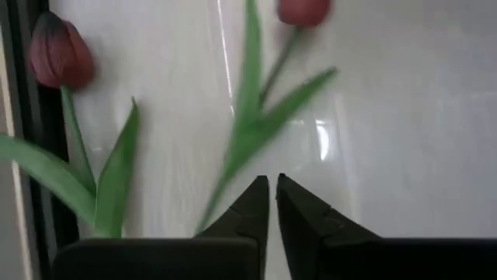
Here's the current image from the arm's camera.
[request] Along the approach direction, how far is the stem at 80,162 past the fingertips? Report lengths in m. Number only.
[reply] 0.052
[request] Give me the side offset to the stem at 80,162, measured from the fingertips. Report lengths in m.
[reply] 0.122 to the left
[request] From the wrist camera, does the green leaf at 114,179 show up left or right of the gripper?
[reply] left
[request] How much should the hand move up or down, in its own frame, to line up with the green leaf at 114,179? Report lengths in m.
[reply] 0.022 down
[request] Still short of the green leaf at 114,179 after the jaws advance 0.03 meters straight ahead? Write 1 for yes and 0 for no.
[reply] 1
